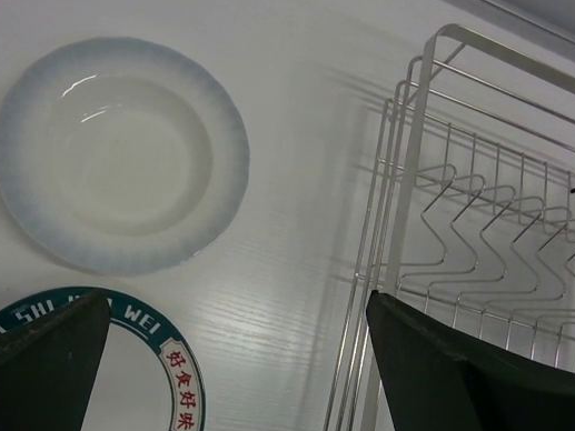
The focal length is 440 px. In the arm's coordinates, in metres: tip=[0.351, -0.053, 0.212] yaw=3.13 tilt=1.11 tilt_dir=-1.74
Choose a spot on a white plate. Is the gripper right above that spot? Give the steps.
White plate: pixel (121, 157)
Going straight down, the gripper lands at: (172, 324)
Offset right in the image ~ -0.043 m
Offset up in the image ~ 0.129 m
Image right, in the arm's axes = (cos(yaw), sin(yaw)) = (cos(3.13), sin(3.13)) = (-1.000, 0.012)
Image up, in the arm's axes = (-sin(yaw), cos(yaw)) = (-0.012, -1.000)
Move = offset right * image right + offset up * image up = -0.043 * (-1.000, 0.012) + 0.129 * (-0.012, -1.000) = (0.041, -0.130) m
New position = tip + move = (0.351, -0.053) + (0.041, -0.130) = (0.392, -0.183) m
Distance to move = sqrt(0.041**2 + (-0.130)**2) = 0.136 m
Lined up (within 0.02 m)? 0.136 >= 0.02, so no
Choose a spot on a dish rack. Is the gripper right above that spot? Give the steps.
Dish rack: pixel (485, 234)
Going straight down, the gripper lands at: (172, 324)
Offset right in the image ~ 0.305 m
Offset up in the image ~ 0.088 m
Image right, in the arm's axes = (cos(yaw), sin(yaw)) = (cos(3.13), sin(3.13)) = (-1.000, 0.012)
Image up, in the arm's axes = (-sin(yaw), cos(yaw)) = (-0.012, -1.000)
Move = offset right * image right + offset up * image up = 0.305 * (-1.000, 0.012) + 0.088 * (-0.012, -1.000) = (-0.306, -0.084) m
New position = tip + move = (0.351, -0.053) + (-0.306, -0.084) = (0.045, -0.137) m
Distance to move = sqrt((-0.306)**2 + (-0.084)**2) = 0.317 m
Lined up (within 0.02 m)? 0.317 >= 0.02, so no
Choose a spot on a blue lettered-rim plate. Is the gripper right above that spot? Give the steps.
Blue lettered-rim plate: pixel (158, 347)
Going straight down, the gripper lands at: (172, 324)
Offset right in the image ~ -0.010 m
Offset up in the image ~ -0.016 m
Image right, in the arm's axes = (cos(yaw), sin(yaw)) = (cos(3.13), sin(3.13)) = (-1.000, 0.012)
Image up, in the arm's axes = (-sin(yaw), cos(yaw)) = (-0.012, -1.000)
Move = offset right * image right + offset up * image up = -0.010 * (-1.000, 0.012) + (-0.016) * (-0.012, -1.000) = (0.010, 0.016) m
New position = tip + move = (0.351, -0.053) + (0.010, 0.016) = (0.361, -0.037) m
Distance to move = sqrt(0.010**2 + 0.016**2) = 0.019 m
Lined up (within 0.02 m)? 0.019 < 0.02, so yes
